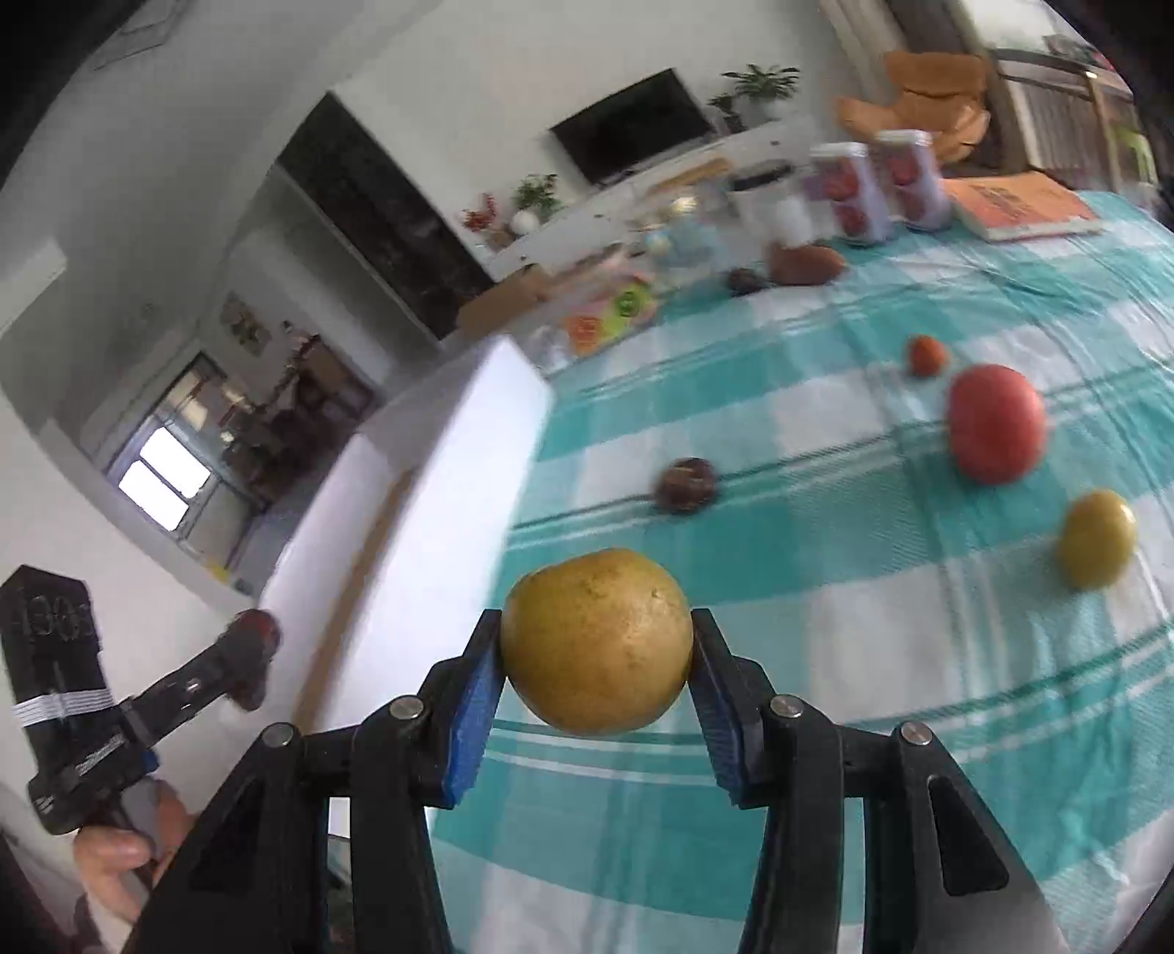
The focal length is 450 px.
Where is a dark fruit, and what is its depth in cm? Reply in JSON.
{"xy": [686, 483], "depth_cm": 29.5}
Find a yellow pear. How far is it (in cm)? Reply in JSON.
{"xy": [599, 643], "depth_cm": 8.8}
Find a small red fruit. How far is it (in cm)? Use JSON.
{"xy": [926, 354], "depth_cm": 23.9}
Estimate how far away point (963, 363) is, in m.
0.236
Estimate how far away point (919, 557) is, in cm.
19.3
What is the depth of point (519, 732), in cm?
26.5
